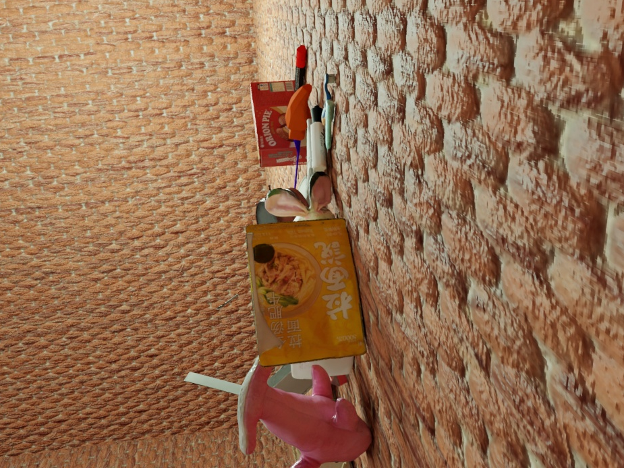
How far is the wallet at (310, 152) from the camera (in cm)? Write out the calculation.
Edge pixels: (310, 118), (310, 178)
Actual span ≈ 11.2 cm
Apparent span = 178 - 118 = 60 px
Focal length ≈ 620 px
Depth = focal length × actual span / apparent span = 620 × 11.2 / 60 = 115.7 cm
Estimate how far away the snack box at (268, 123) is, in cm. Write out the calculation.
Edge pixels: (271, 81), (274, 166)
Actual span ≈ 19.6 cm
Apparent span = √((274 - 271)² + (166 - 81)²) = 85 px
Depth = focal length × actual span / apparent span = 620 × 19.6 / 85 = 143.0 cm
